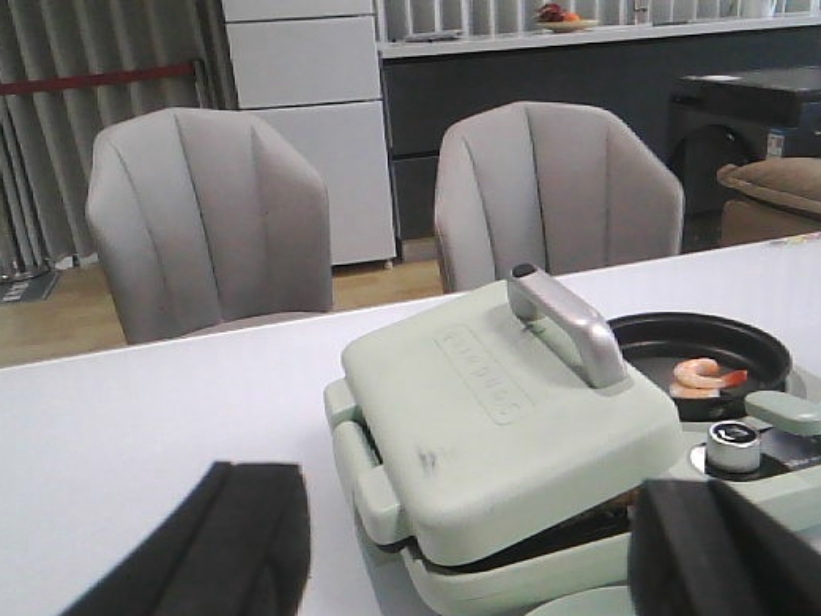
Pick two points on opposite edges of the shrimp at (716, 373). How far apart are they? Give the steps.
Actual size: about 5.4 cm
Edges: (675, 373), (747, 373)
Apparent size = 747 - 675 = 72 px
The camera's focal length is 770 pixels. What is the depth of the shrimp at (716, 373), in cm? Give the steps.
Depth = focal length * actual size / apparent size = 770 * 5.4 / 72 = 57.8 cm
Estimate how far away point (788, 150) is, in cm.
205.6
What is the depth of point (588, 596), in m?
0.445
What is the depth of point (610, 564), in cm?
44.5
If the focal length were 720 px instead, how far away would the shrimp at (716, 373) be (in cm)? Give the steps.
Depth = focal length * actual size / apparent size = 720 * 5.4 / 72 = 54.0 cm
